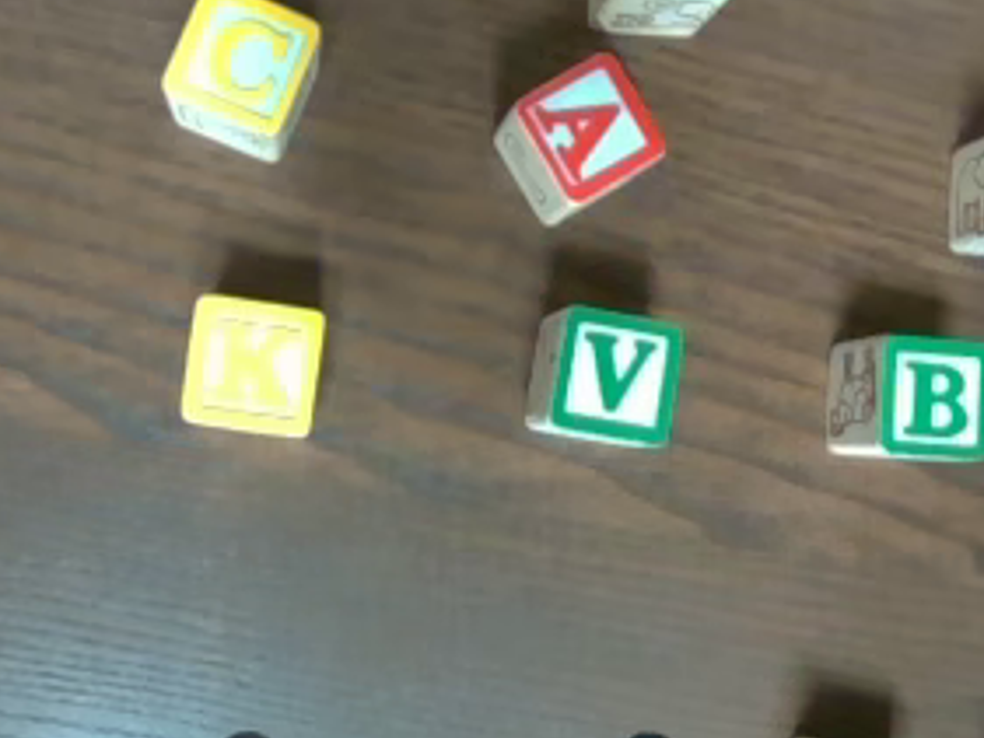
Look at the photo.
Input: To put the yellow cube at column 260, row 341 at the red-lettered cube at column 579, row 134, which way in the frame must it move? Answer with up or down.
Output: Up.
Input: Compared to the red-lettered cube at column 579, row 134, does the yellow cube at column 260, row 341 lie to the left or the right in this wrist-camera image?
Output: Left.
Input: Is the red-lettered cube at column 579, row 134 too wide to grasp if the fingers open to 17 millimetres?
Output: Yes.
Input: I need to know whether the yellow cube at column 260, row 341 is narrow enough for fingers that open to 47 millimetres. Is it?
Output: Yes.
